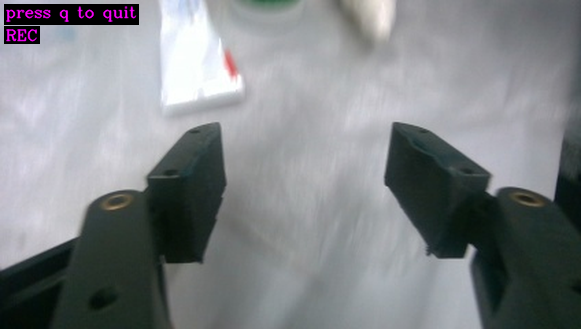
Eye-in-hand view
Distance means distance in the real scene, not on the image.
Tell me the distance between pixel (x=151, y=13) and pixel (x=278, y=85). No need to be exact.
That's roughly 3 inches.
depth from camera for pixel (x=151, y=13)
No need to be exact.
About 6 inches from the camera.
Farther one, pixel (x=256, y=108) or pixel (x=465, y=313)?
Farther: pixel (x=256, y=108)
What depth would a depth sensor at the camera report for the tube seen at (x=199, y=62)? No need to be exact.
5 inches.
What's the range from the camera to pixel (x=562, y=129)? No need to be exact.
Depth: 5 inches.
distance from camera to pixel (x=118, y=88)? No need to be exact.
Maybe 5 inches.
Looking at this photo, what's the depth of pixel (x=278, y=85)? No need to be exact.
Maybe 5 inches.
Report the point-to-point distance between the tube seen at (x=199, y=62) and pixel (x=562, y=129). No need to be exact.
It's about 7 inches.
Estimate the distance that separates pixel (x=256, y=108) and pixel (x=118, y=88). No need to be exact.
approx 2 inches
